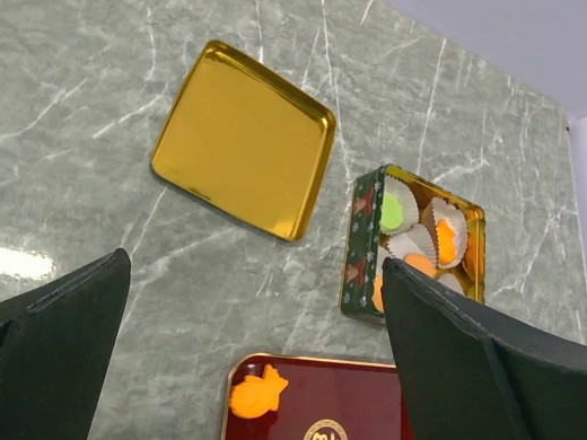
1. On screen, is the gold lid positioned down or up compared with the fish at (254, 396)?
up
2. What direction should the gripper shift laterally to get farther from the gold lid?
right
